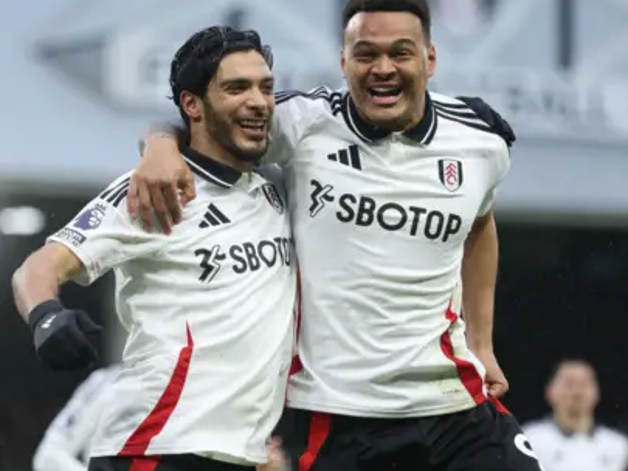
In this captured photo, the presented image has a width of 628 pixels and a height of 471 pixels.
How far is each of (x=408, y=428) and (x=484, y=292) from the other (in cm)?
95

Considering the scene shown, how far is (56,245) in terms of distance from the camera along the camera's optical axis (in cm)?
856

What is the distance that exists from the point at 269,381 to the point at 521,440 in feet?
2.54

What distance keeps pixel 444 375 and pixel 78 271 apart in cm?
97

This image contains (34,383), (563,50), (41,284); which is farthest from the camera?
(34,383)

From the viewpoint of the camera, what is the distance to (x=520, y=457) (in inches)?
355

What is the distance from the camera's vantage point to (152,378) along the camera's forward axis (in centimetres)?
861

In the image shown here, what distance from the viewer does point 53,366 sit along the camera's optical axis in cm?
759

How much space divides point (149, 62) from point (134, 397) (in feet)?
56.7

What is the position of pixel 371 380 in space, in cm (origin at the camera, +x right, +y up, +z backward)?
(13, -34, -886)

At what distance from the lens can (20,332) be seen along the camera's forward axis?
1351 inches

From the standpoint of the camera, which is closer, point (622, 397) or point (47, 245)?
point (47, 245)

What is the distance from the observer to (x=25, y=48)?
24959 millimetres

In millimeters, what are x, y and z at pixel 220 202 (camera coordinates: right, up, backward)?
(-216, 77, -8843)

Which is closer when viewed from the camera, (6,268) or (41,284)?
(41,284)

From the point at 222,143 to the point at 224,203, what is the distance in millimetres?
162

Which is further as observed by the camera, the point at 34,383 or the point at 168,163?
the point at 34,383

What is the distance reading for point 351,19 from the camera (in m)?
9.06

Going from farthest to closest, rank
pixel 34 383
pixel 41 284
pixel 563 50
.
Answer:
1. pixel 34 383
2. pixel 563 50
3. pixel 41 284

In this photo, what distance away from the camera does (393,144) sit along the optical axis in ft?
29.8

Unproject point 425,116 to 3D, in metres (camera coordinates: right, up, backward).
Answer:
(0.27, 0.29, -9.17)

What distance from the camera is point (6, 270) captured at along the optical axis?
3117 cm

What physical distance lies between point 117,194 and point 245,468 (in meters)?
0.70
